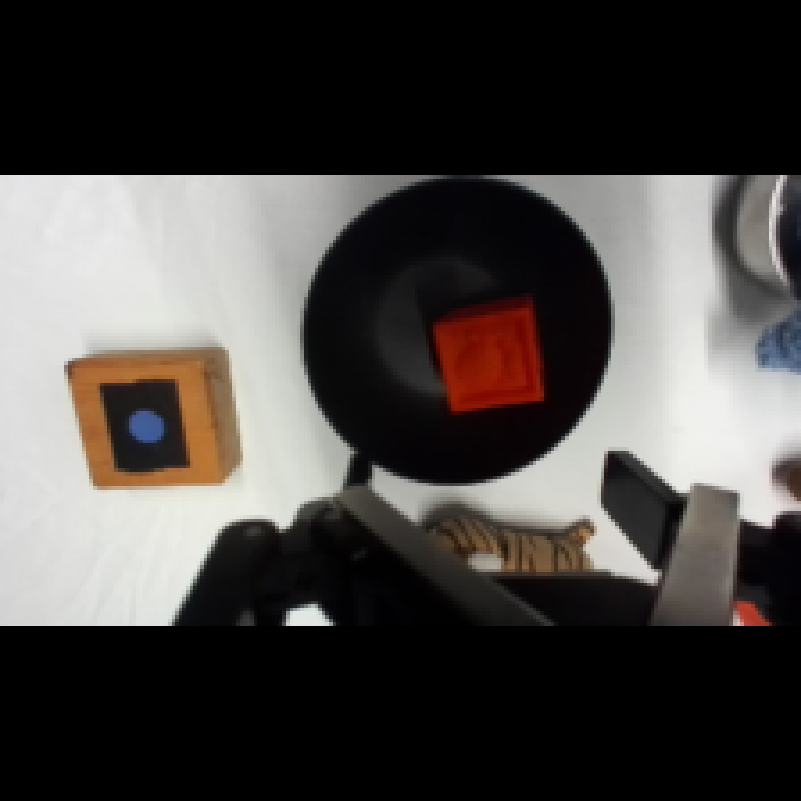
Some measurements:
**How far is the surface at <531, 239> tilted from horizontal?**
67 deg

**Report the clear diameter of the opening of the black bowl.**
16.5 centimeters

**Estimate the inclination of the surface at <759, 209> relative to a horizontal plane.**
79 deg

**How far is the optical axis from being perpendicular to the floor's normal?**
75 deg

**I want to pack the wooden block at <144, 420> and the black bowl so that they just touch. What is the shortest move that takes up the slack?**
7.0 centimeters

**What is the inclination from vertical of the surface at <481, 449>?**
23 deg

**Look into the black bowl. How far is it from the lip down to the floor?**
6.2 centimeters

